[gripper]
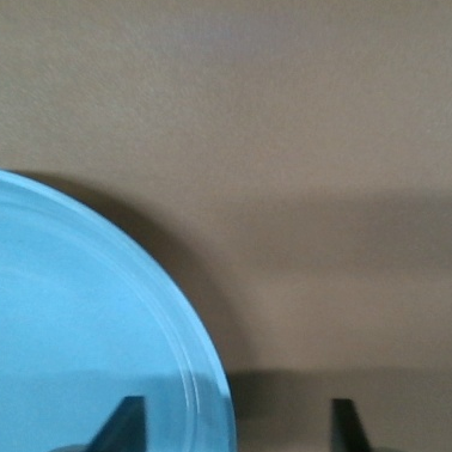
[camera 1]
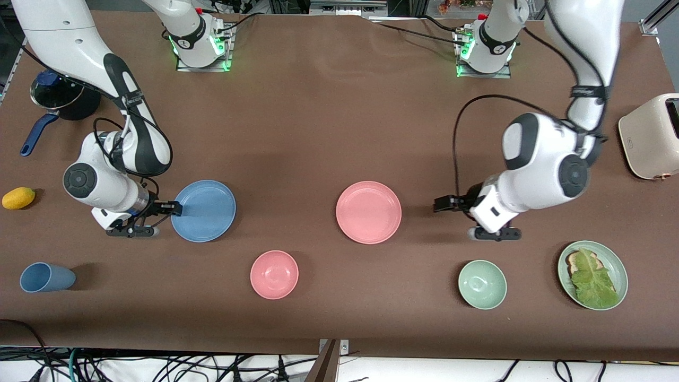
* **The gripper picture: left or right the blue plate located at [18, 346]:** Left.
